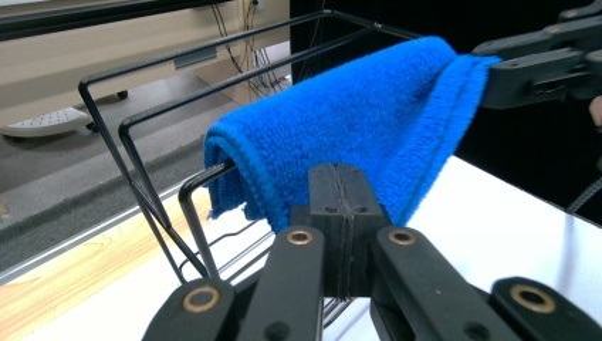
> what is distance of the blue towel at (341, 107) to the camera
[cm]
Close to 13.8 cm.
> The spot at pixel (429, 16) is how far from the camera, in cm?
Roughly 107.4 cm from the viewpoint.
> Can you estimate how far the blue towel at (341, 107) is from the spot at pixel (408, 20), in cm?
Somewhere around 119.0 cm.
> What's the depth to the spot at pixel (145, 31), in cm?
The camera is 120.2 cm from the spot at pixel (145, 31).
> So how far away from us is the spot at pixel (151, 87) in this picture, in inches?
75.4 in or so.
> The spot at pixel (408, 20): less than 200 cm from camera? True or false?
True.
